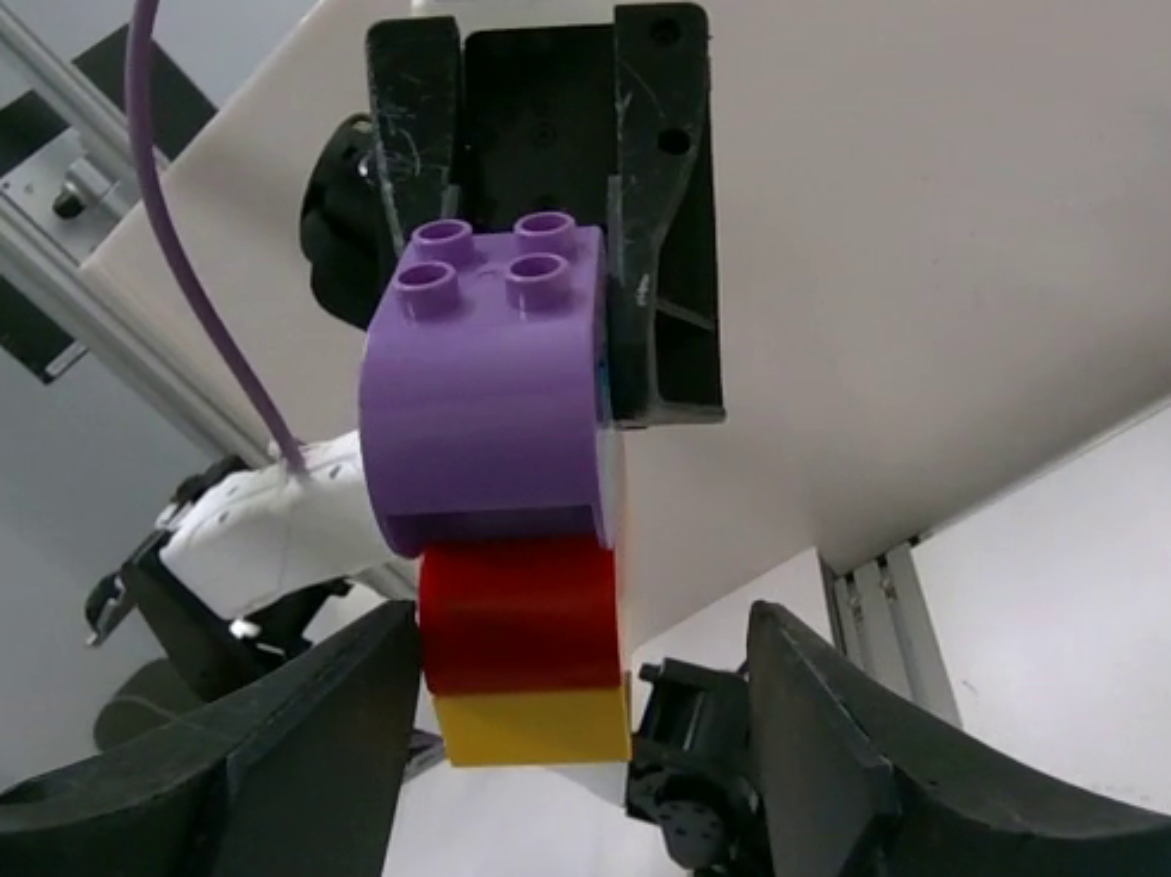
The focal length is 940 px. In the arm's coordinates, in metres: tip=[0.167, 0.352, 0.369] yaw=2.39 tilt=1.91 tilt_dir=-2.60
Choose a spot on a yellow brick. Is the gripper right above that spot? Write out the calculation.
Yellow brick: at (583, 725)
Where the gripper would land: (580, 623)
Gap right in the picture ≈ -0.011 m
Gap up in the picture ≈ -0.003 m
Picture right, in the arm's axes = (cos(yaw), sin(yaw)) = (cos(2.39), sin(2.39)) = (-0.731, 0.683)
Picture up, in the arm's axes = (-sin(yaw), cos(yaw)) = (-0.683, -0.731)
Move = gap right × picture right + gap up × picture up = -0.011 × (-0.731, 0.683) + (-0.003) × (-0.683, -0.731) = (0.010, -0.005) m
Target = tip + move = (0.167, 0.352) + (0.010, -0.005) = (0.177, 0.347) m
Length of the move = √(0.010² + (-0.005)²) = 0.011 m
Lined up (within 0.02 m)? 0.011 < 0.02, so yes
